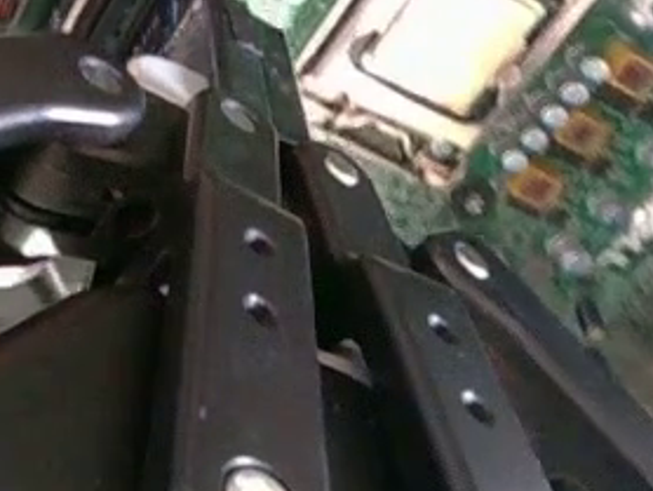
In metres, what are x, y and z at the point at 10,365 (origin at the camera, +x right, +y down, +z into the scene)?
(-0.026, 0.010, 0.075)

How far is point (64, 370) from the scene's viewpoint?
7.8 centimetres

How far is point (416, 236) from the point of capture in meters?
0.263

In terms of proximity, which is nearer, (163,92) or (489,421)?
(489,421)

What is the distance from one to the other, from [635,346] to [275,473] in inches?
9.60

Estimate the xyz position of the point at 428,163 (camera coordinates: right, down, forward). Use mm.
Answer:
(25, -21, 245)

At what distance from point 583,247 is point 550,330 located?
0.156m

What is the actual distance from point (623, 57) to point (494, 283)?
0.125m

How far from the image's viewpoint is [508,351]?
0.117 meters

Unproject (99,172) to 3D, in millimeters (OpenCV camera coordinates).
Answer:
(-27, -9, 111)

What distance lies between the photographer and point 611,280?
0.283 metres

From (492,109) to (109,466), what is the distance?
17.9cm

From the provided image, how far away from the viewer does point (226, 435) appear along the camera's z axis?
72mm

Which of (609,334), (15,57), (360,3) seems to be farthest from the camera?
(609,334)

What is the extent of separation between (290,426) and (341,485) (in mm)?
10

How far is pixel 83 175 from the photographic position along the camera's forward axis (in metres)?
0.110

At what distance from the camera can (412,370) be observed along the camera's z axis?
0.093 meters

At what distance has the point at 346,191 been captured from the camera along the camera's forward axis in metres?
0.128

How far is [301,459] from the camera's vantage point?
75 millimetres

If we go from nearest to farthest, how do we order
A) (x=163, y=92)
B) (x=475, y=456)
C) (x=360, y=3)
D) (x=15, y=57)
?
(x=475, y=456)
(x=15, y=57)
(x=163, y=92)
(x=360, y=3)

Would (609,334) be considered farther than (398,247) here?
Yes

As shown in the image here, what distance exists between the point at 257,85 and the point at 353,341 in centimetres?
5.1

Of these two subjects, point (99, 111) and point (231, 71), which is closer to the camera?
point (99, 111)
